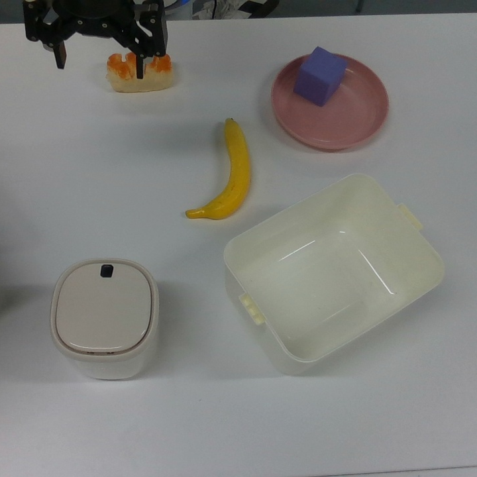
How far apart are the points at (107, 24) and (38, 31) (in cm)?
8.4
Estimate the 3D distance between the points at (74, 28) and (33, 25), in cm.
4.7
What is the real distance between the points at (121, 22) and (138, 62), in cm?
6.1
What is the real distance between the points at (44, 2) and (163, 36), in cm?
12.9
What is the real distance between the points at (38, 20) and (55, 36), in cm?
2.6
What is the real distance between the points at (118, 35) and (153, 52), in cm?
4.4
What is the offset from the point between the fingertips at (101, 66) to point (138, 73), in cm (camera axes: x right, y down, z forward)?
4.6, 1.2, -1.3
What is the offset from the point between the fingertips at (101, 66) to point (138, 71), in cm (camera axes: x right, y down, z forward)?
4.5, 1.0, -1.7
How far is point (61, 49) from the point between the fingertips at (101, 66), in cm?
5.0
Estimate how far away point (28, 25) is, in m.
0.625
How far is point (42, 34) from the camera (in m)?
0.644
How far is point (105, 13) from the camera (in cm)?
57.1
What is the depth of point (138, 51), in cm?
64.5
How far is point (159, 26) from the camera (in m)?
0.611
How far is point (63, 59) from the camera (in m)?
0.689
